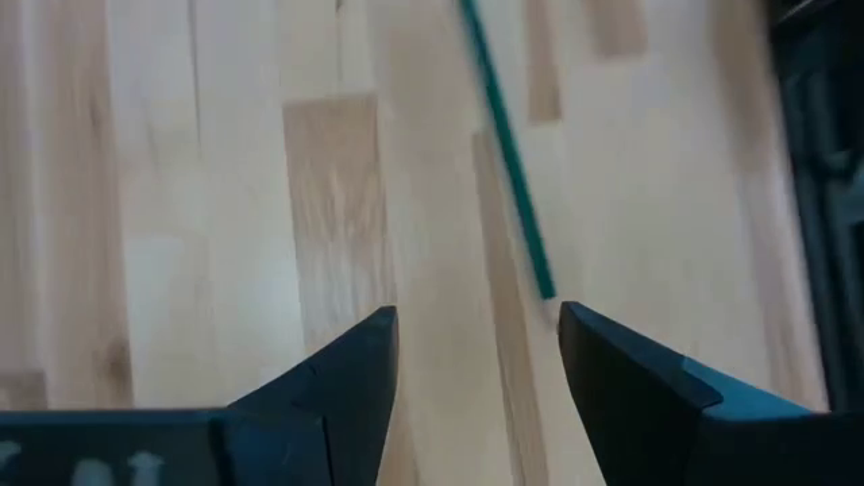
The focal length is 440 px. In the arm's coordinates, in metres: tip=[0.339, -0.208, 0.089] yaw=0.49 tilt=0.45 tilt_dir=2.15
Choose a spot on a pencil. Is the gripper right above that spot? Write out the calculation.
Pencil: at (547, 286)
Where the gripper would land: (467, 309)
Gap right in the picture ~ 0.037 m
Gap up in the picture ~ 0.011 m
Picture right, in the arm's axes = (cos(yaw), sin(yaw)) = (cos(0.49), sin(0.49)) = (0.882, 0.471)
Picture up, in the arm's axes = (-sin(yaw), cos(yaw)) = (-0.471, 0.882)
Move = gap right * picture right + gap up * picture up = 0.037 * (0.882, 0.471) + 0.011 * (-0.471, 0.882) = (0.027, 0.027) m
New position = tip + move = (0.339, -0.208) + (0.027, 0.027) = (0.366, -0.181) m
Distance to move = sqrt(0.027**2 + 0.027**2) = 0.038 m
Lined up (within 0.02 m)? 0.038 >= 0.02, so no
